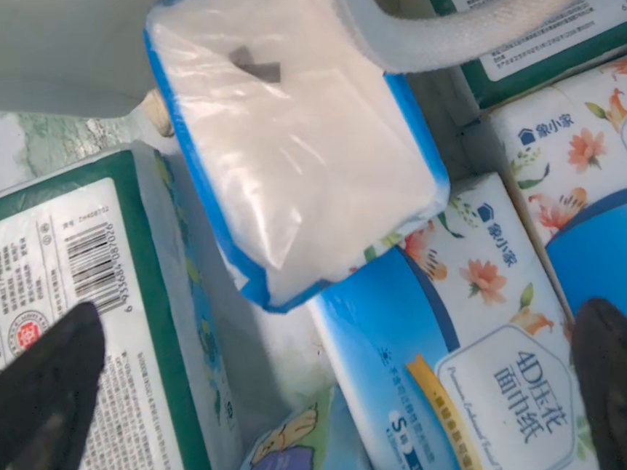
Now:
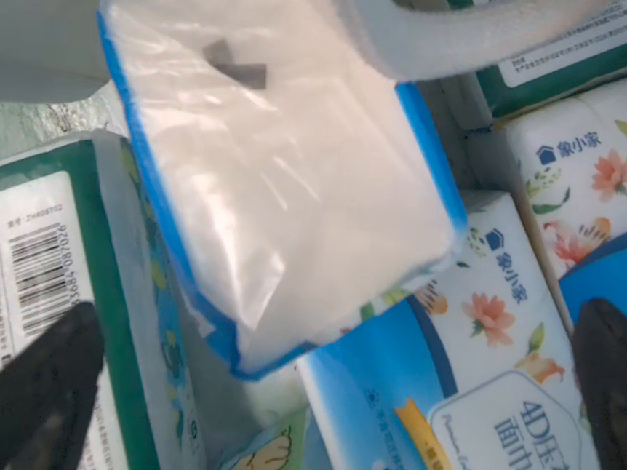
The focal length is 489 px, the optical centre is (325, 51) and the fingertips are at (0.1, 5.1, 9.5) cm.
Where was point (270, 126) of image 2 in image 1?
[285, 111]
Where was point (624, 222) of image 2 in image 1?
[598, 190]
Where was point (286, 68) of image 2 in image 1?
[295, 65]
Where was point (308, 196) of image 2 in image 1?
[318, 163]
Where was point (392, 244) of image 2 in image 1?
[388, 198]
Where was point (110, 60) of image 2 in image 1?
[155, 67]
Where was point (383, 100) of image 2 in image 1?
[375, 85]
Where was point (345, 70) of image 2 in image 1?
[344, 63]
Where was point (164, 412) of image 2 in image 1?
[203, 389]
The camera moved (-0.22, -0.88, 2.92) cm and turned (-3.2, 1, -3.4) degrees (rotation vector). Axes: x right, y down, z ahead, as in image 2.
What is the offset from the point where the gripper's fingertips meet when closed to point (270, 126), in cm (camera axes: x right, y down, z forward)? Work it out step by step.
Same point in image 1: (285, 111)
Lens distortion: small
With the camera's turn undone = (285, 111) rotated by (3.2, -1, 3.4) degrees = (274, 81)
Parallax in y = 81 − 126 = -45 px
Pixels from centre = 81 − 51 = 30 px
Depth = (focal length × move down − pixels from centre × move ahead) ÷ parallax = (489 × (-0.88) − 30 × 2.92) ÷ (-45) = (-430.32 − 87.6) ÷ (-45) = -517.92 ÷ (-45) = 11.5 cm
Right of the camera = (x − centre x) × depth ÷ focal length = (270 − 325) × 11.5 ÷ 489 = -1.3 cm
Down from the camera = (y − centre y) × depth ÷ focal length = (126 − 51) × 11.5 ÷ 489 = 1.8 cm
From the fingertips = (right, down, depth) − fingertips = (-1.3, 1.8, 11.5) − (0.1, 5.1, 9.5) = (-1.4, -3.3, 2.0) cm
Would the fingertips close on that exact spot? no
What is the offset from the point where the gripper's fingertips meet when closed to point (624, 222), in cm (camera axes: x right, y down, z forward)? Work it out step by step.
Same point in image 1: (598, 190)
Lens distortion: small
With the camera's turn undone = (598, 190) rotated by (3.2, -1, 3.4) degrees = (575, 175)
Parallax in x = 575 − 624 = -49 px
Pixels from centre = 575 − 325 = 250 px
Depth = (focal length × move right − pixels from centre × move ahead) ÷ parallax = (489 × (-0.22) − 250 × 2.92) ÷ (-49) = (-107.58 − 730) ÷ (-49) = -837.58 ÷ (-49) = 17.1 cm
Right of the camera ≈ 10.4 cm
Down from the camera ≈ 5.6 cm
From the fingertips = (right, down, depth) − fingertips = (10.4, 5.6, 17.1) − (0.1, 5.1, 9.5) = (10.3, 0.5, 7.6) cm
Would the fingertips close on that exact spot? no
